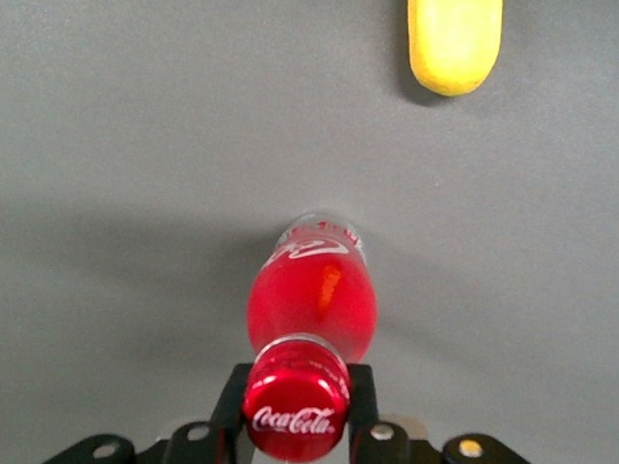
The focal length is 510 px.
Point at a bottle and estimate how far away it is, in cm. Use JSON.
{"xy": [311, 301], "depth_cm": 17.1}
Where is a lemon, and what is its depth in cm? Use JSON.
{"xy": [455, 15], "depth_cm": 23.7}
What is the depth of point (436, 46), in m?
0.242
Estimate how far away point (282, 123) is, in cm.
29.2
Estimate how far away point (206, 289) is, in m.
0.307
